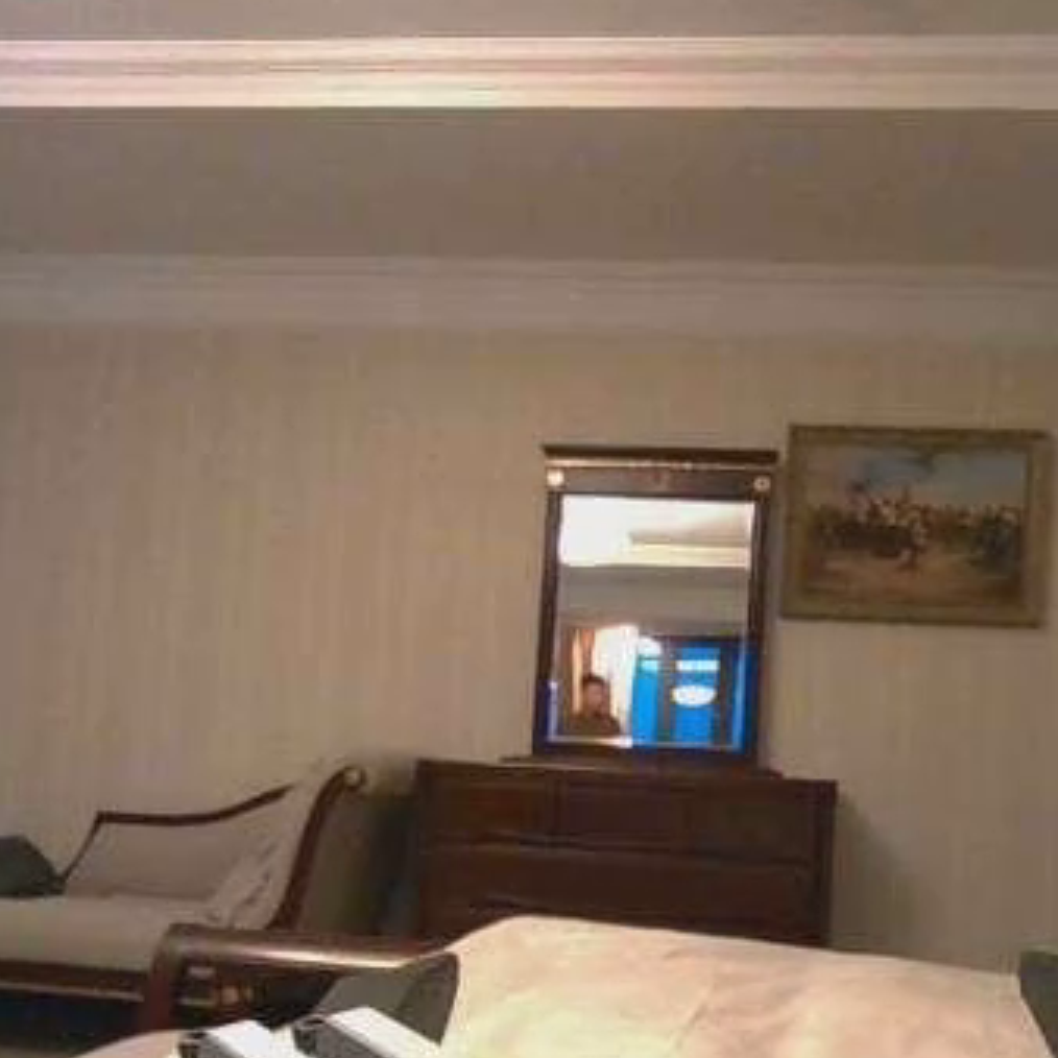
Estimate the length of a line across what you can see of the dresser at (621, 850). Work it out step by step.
Actual size: about 106.4 cm
Endpoints: (419, 846), (832, 856)
Apparent size = sqrt((832 - 419)^2 + (856 - 846)^2) = 413 px
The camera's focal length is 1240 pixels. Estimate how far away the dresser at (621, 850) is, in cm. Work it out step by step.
Distance from the camera = focal length * actual size / apparent size = 1240 * 106.4 / 413 = 319.5 cm
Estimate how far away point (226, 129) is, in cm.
307.0
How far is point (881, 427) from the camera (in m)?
3.632
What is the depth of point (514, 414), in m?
3.729
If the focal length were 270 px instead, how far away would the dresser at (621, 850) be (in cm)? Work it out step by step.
Distance from the camera = focal length * actual size / apparent size = 270 * 106.4 / 413 = 69.6 cm
